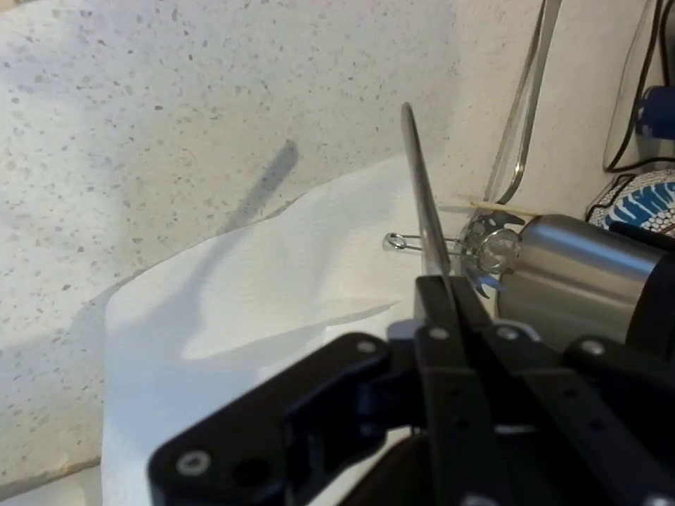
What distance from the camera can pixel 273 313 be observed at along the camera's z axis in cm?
34.9

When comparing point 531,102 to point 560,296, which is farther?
point 560,296

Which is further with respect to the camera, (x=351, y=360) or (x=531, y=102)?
(x=531, y=102)

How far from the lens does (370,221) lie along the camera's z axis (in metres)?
0.40

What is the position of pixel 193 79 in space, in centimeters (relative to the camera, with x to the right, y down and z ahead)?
(-7.6, -9.2, 27.3)

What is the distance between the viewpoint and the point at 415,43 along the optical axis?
1.256ft

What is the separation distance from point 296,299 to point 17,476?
0.18 m

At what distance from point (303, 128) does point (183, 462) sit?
27.3 centimetres

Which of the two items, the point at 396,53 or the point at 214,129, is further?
the point at 396,53

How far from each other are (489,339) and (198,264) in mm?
215

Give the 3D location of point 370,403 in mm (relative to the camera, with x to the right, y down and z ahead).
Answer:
(8, 35, 120)

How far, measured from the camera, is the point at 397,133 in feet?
1.30

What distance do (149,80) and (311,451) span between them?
0.22 m

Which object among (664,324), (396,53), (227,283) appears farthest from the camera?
(664,324)

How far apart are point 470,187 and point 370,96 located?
16.8cm

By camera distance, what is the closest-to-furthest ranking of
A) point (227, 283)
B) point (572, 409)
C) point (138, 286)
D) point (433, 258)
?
point (572, 409), point (433, 258), point (138, 286), point (227, 283)

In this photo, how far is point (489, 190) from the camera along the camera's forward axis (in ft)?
1.68

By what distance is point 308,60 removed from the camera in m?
0.32

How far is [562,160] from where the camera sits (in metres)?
0.62

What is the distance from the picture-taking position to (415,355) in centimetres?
12.2

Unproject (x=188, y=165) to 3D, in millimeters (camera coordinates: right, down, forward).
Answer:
(-82, -48, 285)

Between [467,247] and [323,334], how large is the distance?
0.19m

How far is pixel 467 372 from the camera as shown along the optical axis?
0.10 m
